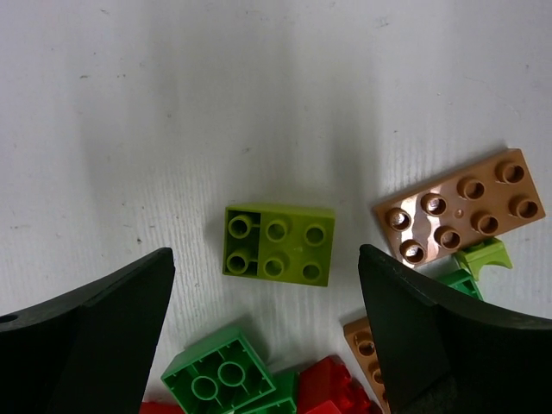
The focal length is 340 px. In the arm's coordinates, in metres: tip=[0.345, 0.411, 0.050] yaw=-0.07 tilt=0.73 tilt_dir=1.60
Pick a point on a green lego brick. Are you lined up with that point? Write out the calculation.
Green lego brick: at (274, 241)
Going straight down, the gripper lands at: (265, 253)
Error right in the picture ≈ 0.005 m
Error up in the picture ≈ 0.005 m
Picture right, in the arm's axes = (cos(yaw), sin(yaw)) = (cos(-0.07), sin(-0.07)) = (0.998, -0.070)
Picture up, in the arm's axes = (-sin(yaw), cos(yaw)) = (0.070, 0.998)
Move = error right · picture right + error up · picture up = 0.005 · (0.998, -0.070) + 0.005 · (0.070, 0.998) = (0.005, 0.005) m
New position = tip + move = (0.345, 0.411) + (0.005, 0.005) = (0.350, 0.416) m
Length of the move = √(0.005² + 0.005²) = 0.007 m
Lined up (within 0.02 m)? 0.007 < 0.02, so yes
